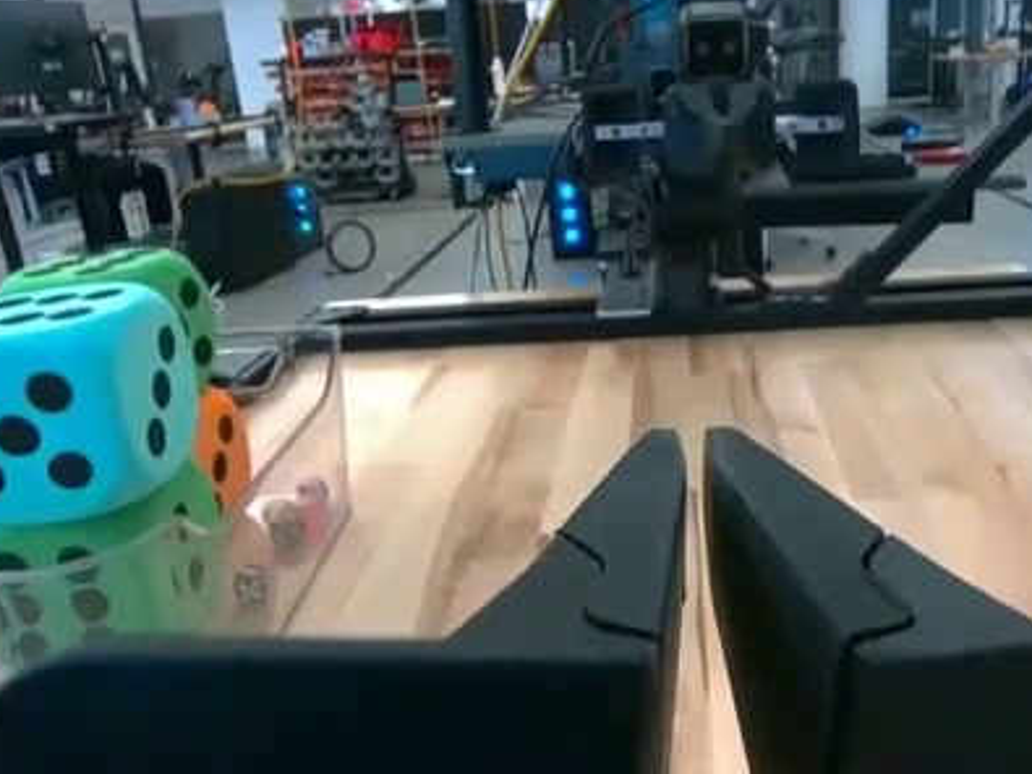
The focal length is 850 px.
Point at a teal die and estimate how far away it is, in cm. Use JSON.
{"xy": [48, 380], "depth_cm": 31.2}
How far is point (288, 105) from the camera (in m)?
5.351
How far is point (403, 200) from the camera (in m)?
5.643
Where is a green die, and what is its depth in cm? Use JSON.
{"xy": [158, 265], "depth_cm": 43.4}
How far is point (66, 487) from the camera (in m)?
0.325
